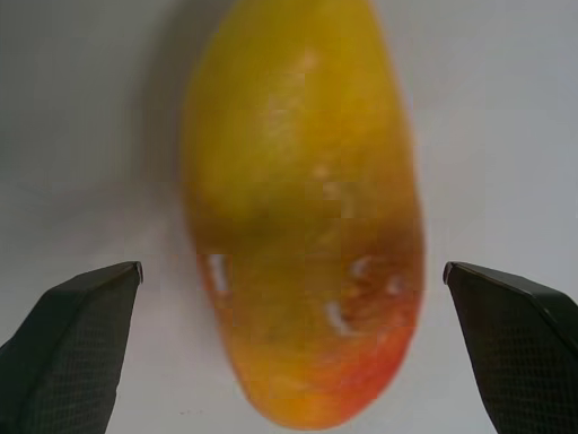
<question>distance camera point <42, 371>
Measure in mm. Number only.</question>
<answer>57</answer>
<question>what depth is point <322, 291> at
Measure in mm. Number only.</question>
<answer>93</answer>
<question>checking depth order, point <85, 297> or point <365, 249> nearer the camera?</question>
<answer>point <85, 297></answer>
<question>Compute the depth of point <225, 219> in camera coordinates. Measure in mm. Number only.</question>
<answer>87</answer>
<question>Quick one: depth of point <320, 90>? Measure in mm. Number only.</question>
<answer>83</answer>
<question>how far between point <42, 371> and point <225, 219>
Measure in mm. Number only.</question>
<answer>42</answer>
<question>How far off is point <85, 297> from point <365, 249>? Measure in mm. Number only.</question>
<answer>54</answer>
